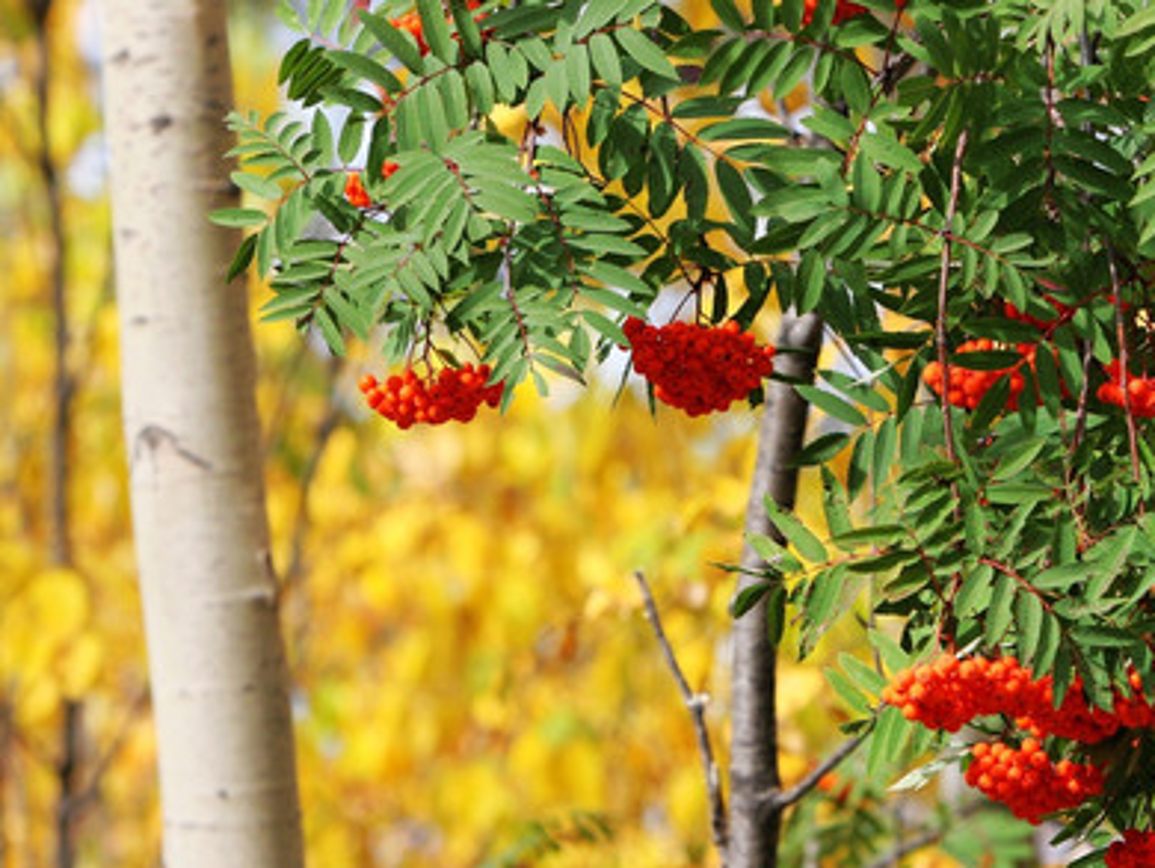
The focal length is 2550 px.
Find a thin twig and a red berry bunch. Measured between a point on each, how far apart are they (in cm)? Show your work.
Thin twig: pixel (946, 294), depth ≈ 117.8 cm
Red berry bunch: pixel (1153, 706), depth ≈ 111.9 cm
Offset in the image plane ≈ 20.6 cm
Depth offset = 117.8 − 111.9 = 5.9 cm
Distance = √(offset in the image plane² + depth offset²) = √(20.6² + 5.9²) = 21.4 cm
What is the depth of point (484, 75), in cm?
120.6
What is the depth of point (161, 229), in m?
1.637
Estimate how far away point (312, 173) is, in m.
1.259
